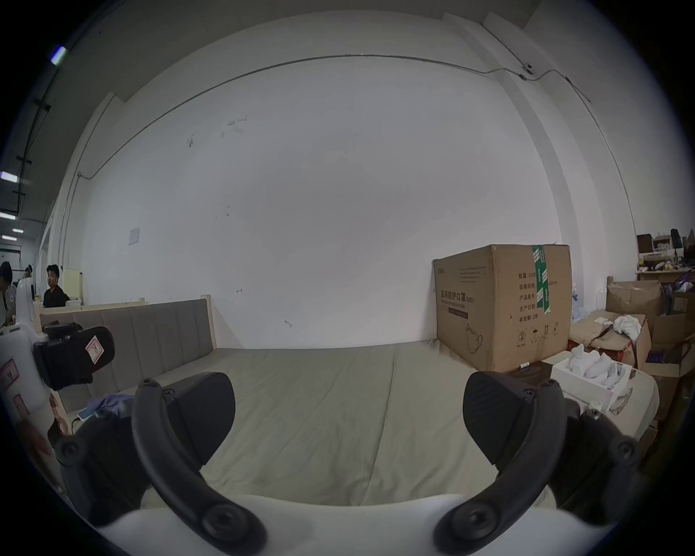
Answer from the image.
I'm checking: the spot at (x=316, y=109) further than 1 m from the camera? Yep
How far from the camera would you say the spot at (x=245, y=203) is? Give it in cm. The depth is 127.1 cm.
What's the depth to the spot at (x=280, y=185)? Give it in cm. 126.3 cm.
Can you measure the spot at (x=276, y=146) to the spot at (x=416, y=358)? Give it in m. About 1.659 m.
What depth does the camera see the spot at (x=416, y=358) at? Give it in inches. Roughly 35.6 in.
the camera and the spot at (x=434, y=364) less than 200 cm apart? Yep
